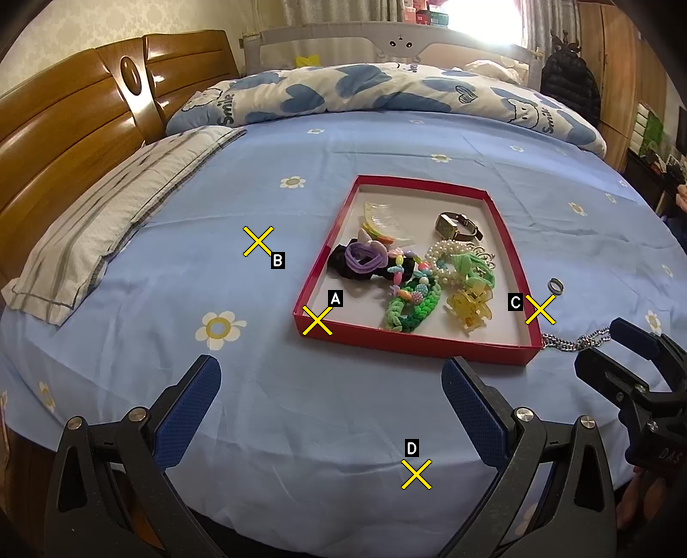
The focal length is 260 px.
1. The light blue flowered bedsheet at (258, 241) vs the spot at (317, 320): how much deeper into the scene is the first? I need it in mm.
With the spot at (317, 320) set to zero depth, the light blue flowered bedsheet at (258, 241) sits at 125 millimeters.
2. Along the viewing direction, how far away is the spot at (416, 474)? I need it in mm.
The distance between the lens and the spot at (416, 474) is 135 millimeters.
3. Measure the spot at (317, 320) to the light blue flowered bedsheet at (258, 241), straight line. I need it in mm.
The distance separating the spot at (317, 320) and the light blue flowered bedsheet at (258, 241) is roughly 171 millimeters.
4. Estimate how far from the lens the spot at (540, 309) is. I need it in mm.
The spot at (540, 309) appears at a camera distance of 219 millimeters.
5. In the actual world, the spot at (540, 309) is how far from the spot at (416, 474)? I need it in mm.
The estimated distance from the spot at (416, 474) to the spot at (540, 309) is 211 millimeters.
